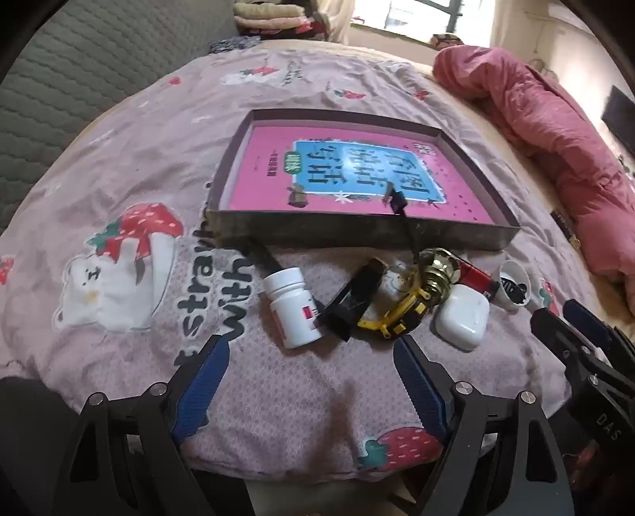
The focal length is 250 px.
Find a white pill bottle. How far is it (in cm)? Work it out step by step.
Pixel: (294, 309)
Opposite edges: (279, 270), (307, 343)
Span in the image = √((307 − 279)² + (343 − 270)²) = 78 px
Real span ≈ 4.7 cm
Distance = focal length × real span ÷ span in the image = 250 × 4.7 ÷ 78 = 15.1 cm
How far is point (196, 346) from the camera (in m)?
0.14
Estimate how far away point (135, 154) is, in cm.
24.3
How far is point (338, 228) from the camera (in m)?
0.18
